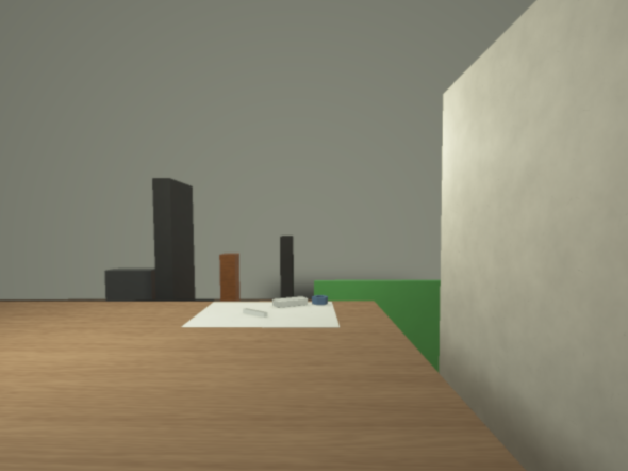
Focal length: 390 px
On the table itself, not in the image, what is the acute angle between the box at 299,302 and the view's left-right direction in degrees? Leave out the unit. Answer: 28
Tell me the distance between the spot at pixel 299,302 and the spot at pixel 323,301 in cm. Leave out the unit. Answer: 6.4
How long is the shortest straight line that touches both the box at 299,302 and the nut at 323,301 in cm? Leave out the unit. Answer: 1.6
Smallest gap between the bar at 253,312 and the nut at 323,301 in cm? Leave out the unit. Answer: 18.0
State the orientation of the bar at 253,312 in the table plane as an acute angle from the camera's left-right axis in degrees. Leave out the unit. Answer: 39
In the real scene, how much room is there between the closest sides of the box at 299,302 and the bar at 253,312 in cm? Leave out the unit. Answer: 8.7
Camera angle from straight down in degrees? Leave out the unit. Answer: 89
